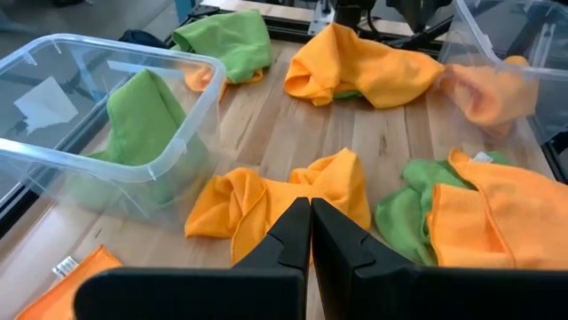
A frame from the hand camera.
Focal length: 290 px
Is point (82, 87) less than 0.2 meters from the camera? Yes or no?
no
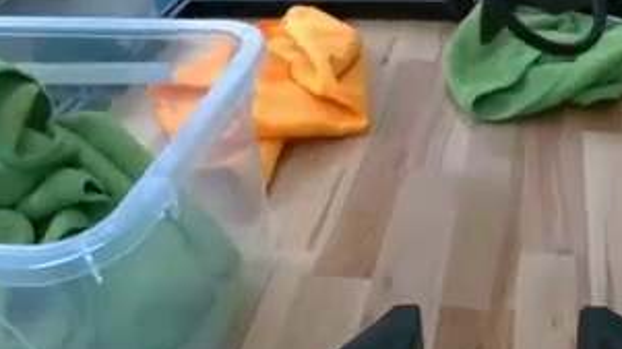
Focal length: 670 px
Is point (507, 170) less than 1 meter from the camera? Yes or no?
yes
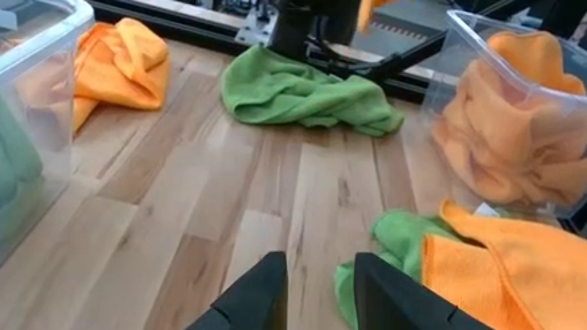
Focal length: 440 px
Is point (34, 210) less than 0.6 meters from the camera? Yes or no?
yes
